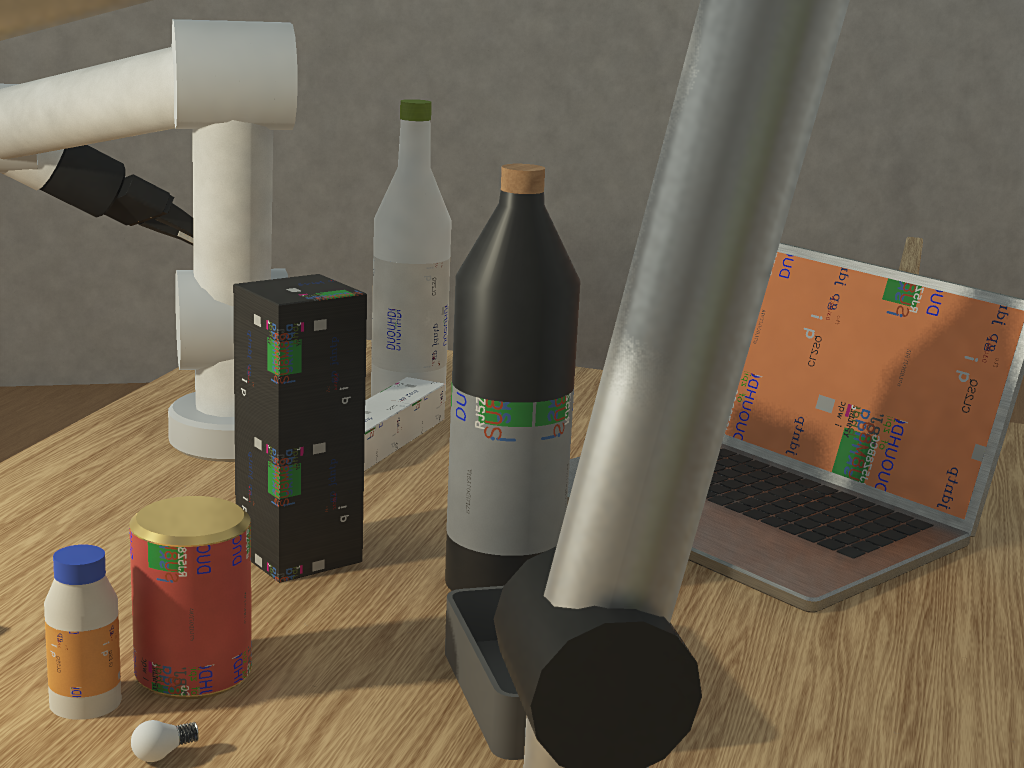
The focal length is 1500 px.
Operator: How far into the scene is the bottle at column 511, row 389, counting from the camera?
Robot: 3.4 ft.
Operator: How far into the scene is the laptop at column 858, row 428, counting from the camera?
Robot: 4.3 ft.
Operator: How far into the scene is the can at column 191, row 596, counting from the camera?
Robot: 3.0 ft.
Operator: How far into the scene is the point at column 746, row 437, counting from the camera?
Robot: 4.6 ft.
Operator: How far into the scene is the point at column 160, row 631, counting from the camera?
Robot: 3.0 ft.
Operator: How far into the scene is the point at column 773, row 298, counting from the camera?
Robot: 4.6 ft.
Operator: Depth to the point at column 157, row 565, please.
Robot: 3.0 ft.
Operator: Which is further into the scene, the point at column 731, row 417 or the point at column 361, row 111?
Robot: The point at column 361, row 111.
